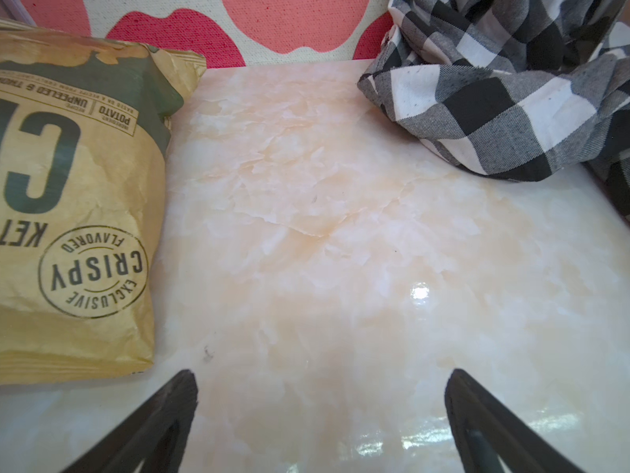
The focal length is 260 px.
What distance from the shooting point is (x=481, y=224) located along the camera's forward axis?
0.19 metres

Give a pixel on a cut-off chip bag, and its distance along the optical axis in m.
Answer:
(53, 205), 0.133 m

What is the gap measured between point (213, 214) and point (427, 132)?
0.589 ft

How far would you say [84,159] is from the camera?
0.477 ft

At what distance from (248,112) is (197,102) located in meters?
0.06

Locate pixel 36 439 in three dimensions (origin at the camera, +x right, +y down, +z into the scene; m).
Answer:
(-0.131, 0.090, 0.131)

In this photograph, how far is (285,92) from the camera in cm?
29.2

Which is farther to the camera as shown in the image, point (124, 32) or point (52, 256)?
point (124, 32)

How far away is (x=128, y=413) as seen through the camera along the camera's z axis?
5.33 inches

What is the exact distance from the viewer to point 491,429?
69 millimetres

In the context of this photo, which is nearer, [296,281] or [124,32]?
[296,281]

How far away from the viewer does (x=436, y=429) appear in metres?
0.13

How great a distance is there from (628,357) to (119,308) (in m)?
0.27

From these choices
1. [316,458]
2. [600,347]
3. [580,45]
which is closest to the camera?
[316,458]

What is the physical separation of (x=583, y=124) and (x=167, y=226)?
0.979 ft

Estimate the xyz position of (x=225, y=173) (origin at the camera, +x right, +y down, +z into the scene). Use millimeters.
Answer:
(-75, -50, 225)

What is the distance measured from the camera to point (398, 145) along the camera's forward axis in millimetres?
241

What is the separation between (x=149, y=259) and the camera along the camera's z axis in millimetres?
155
